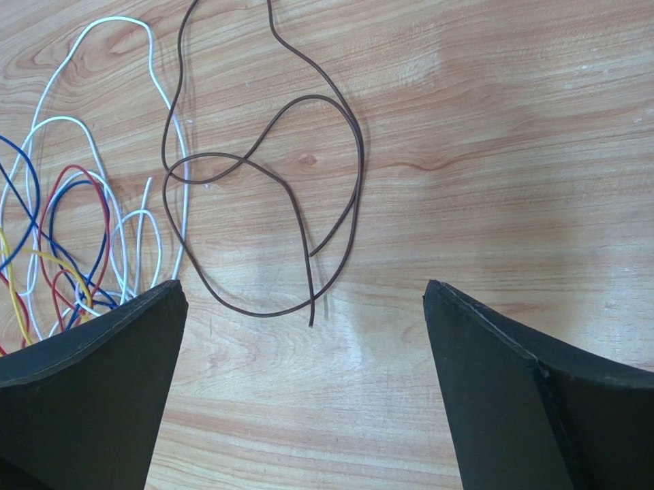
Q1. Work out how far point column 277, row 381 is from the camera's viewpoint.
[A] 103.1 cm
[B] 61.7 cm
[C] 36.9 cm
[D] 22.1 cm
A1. [D]

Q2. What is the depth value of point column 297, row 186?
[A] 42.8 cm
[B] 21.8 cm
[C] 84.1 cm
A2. [B]

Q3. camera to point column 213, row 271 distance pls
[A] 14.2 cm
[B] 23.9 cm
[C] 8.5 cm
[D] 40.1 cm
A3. [B]

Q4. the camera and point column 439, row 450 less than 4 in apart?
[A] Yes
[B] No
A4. [B]

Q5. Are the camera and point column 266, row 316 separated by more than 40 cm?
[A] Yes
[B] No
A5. [B]

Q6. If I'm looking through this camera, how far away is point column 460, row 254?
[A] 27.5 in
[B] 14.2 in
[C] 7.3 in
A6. [C]

